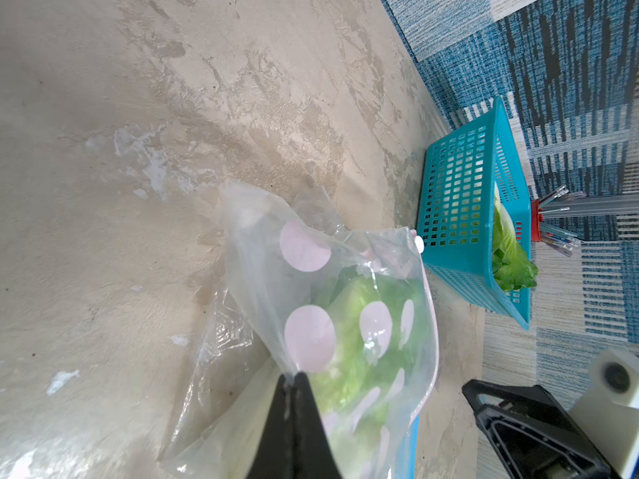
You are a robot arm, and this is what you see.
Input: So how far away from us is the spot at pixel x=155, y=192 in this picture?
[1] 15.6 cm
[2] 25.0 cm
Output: 1
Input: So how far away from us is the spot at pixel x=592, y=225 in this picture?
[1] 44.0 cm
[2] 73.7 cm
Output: 2
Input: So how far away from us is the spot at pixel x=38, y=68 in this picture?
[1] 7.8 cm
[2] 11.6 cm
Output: 2
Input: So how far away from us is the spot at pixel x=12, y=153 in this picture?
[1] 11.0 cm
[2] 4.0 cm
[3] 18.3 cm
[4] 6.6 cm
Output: 1
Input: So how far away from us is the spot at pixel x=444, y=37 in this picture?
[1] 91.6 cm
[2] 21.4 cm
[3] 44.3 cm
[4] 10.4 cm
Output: 3
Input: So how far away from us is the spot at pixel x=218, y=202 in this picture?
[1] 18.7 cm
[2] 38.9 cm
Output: 1
